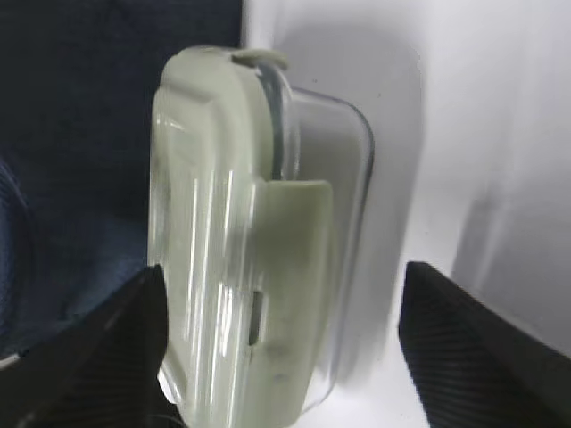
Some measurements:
How far is the box at [233, 178] displaced vertically from the end effector's aim, in the end effector frame? Roughly is fine. Write numbers in words.
Answer:
up by one inch
Relative to my gripper, is the box at [233, 178] on the left or the right?
Answer:
left
